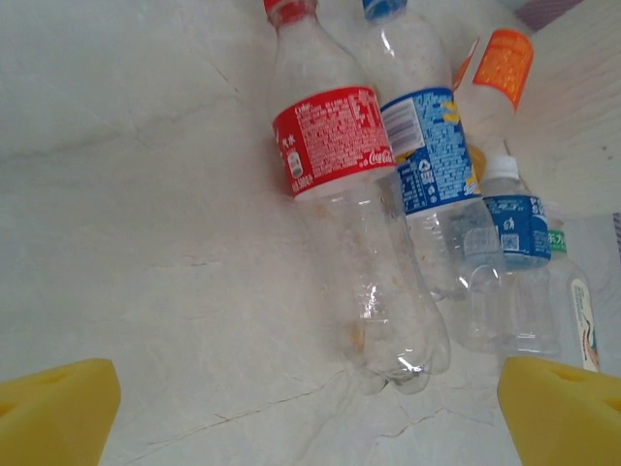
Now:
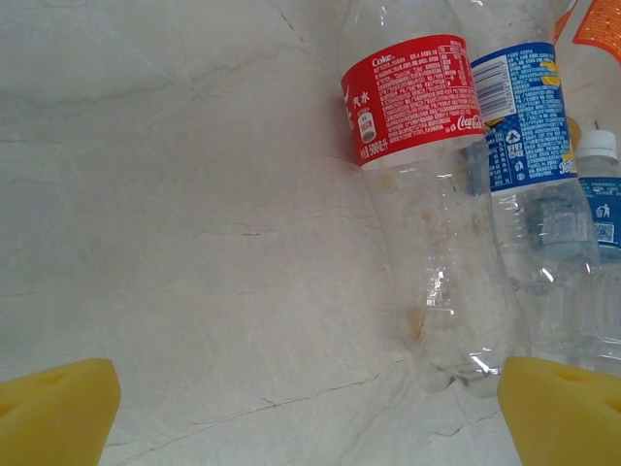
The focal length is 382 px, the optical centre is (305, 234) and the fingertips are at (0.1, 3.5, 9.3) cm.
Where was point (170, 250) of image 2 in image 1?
[122, 284]
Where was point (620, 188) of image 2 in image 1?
[520, 204]
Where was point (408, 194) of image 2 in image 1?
[340, 220]
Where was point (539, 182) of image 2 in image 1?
[449, 202]
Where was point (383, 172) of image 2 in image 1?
[316, 201]
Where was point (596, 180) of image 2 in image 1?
[501, 198]
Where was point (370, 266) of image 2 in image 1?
[310, 287]
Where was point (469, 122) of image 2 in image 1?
[379, 157]
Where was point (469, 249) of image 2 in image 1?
[395, 265]
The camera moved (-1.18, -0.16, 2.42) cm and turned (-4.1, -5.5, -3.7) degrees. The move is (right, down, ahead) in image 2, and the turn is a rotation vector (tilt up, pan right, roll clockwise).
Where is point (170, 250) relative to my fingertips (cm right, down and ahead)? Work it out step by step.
In image 1: (122, 284)
Lens distortion: small
Corrected for the turn = (122, 284) rotated by (4.1, 5.5, 3.7) degrees = (164, 245)
Shift in x = 164 - 170 = -6 px, too small to triangulate
Depth by eye ≈ 16.1 cm
Right of the camera = (x - centre x) × depth / focal length = (170 - 305) × 16.1 / 382 = -5.7 cm
Down from the camera = (y - centre y) × depth / focal length = (250 - 234) × 16.1 / 382 = 0.7 cm
Offset = (right, down, depth) - fingertips = (-5.7, 0.7, 16.1) - (0.1, 3.5, 9.3) = (-5.8, -2.8, 6.8) cm
Between the fingers? no
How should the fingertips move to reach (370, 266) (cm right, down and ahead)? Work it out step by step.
In image 1: (310, 287)
Lens distortion: small
Corrected for the turn = (310, 287) rotated by (4.1, 5.5, 3.7) degrees = (344, 261)
Shift in x = 344 - 370 = -26 px
Pixels from centre = 344 - 305 = 39 px
Depth = (focal length × move right - pixels from centre × move ahead) / shift = (382 × (-1.18) - 39 × 2.42) / (-26) = (-450.76 - 94.38) / (-26) = -545.14 / (-26) = 21.0 cm
Right of the camera = (x - centre x) × depth / focal length = (370 - 305) × 21.0 / 382 = 3.6 cm
Down from the camera = (y - centre y) × depth / focal length = (266 - 234) × 21.0 / 382 = 1.8 cm
Offset = (right, down, depth) - fingertips = (3.6, 1.8, 21.0) - (0.1, 3.5, 9.3) = (3.5, -1.7, 11.7) cm
Between the fingers? no
